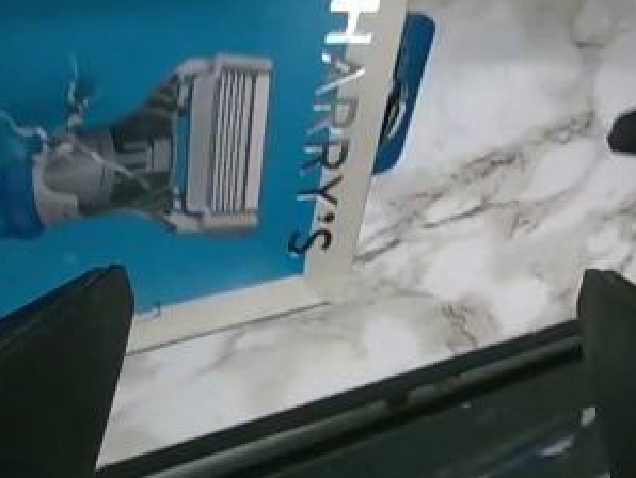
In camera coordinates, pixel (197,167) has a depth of 19.6cm.
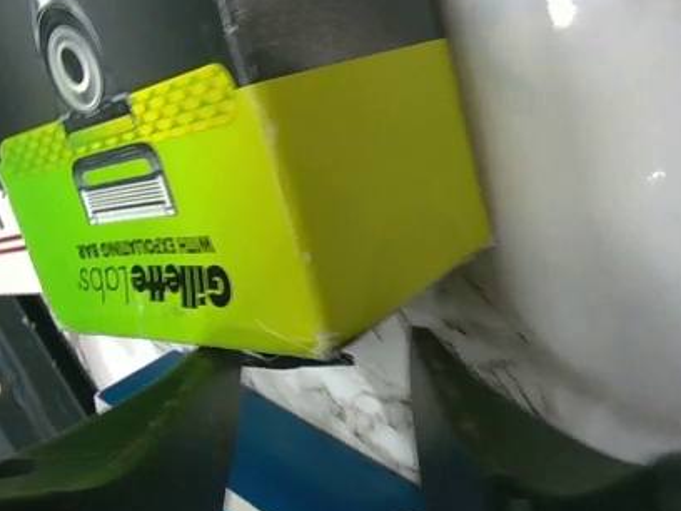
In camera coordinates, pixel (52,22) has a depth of 11.7cm.
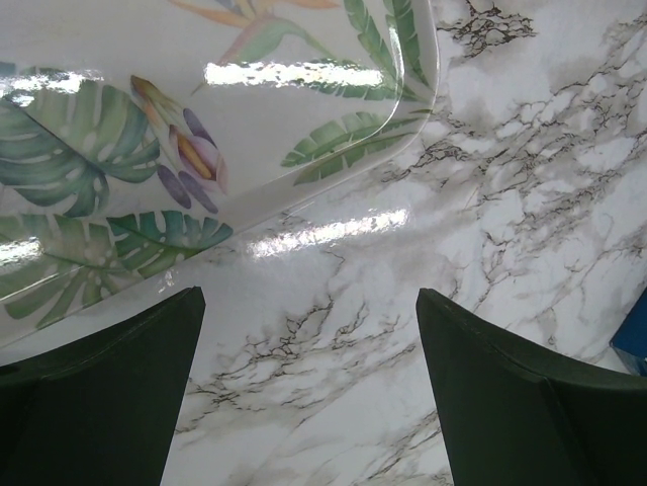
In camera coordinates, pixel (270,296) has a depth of 21.9cm.
